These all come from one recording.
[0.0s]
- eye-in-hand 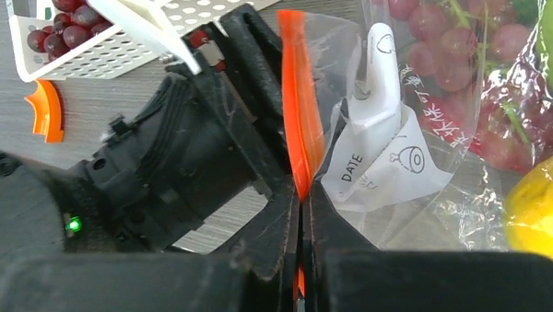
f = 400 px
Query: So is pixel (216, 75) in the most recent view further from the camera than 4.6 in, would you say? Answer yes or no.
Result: Yes.
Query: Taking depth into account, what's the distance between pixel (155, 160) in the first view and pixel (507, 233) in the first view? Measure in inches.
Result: 6.5
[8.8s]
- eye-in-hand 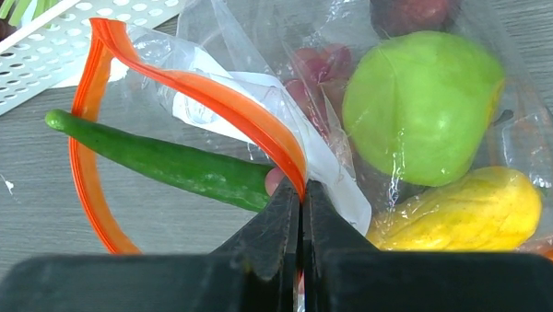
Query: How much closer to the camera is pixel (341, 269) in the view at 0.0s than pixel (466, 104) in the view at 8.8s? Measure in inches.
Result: 5.1
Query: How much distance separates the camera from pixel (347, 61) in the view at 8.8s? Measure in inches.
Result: 8.8
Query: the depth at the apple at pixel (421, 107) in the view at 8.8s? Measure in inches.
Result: 6.5
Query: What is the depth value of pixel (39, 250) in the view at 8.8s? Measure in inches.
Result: 15.5
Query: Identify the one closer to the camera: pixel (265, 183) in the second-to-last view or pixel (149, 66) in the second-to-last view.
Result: pixel (265, 183) in the second-to-last view
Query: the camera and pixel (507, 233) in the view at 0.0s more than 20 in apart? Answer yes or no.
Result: No.
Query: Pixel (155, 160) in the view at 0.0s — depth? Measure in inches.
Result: 6.8
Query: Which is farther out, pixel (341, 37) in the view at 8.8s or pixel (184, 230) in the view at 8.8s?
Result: pixel (184, 230) in the view at 8.8s
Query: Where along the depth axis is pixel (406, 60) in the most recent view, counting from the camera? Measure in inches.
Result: 6.7
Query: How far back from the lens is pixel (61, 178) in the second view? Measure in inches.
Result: 14.6
